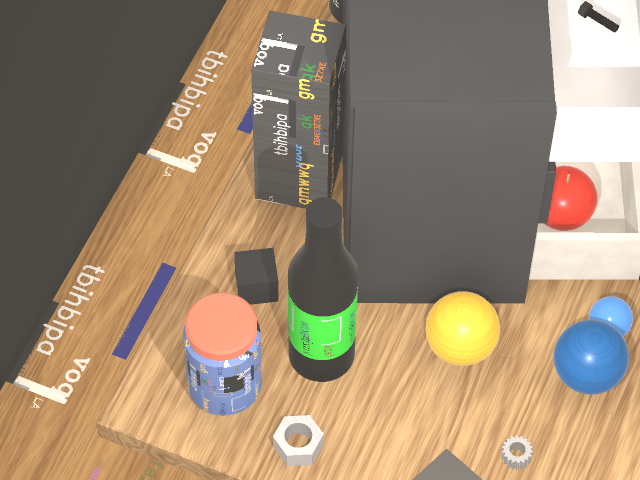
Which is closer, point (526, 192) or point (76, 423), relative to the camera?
point (526, 192)

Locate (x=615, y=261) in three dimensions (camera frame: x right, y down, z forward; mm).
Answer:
(268, 20, 1988)

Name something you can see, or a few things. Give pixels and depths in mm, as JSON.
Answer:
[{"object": "bottle", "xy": [322, 297], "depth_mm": 1847}, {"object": "jar", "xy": [222, 354], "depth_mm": 1855}]

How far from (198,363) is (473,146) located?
303 mm

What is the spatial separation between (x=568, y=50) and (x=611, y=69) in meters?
0.042

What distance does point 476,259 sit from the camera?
6.394 feet

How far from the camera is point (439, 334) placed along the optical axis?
1.935 m

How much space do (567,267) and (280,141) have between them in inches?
11.23

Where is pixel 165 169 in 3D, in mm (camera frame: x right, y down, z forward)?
(-208, -95, 2949)

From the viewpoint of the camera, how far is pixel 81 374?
277.8 centimetres

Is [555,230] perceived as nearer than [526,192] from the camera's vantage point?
No

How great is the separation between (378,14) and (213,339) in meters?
0.308

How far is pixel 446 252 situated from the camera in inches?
76.34

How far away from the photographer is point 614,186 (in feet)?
6.781

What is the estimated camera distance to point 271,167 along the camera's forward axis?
202.1 cm

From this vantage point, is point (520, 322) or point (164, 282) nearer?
point (520, 322)

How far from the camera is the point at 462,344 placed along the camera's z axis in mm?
1929

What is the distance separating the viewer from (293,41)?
1918mm
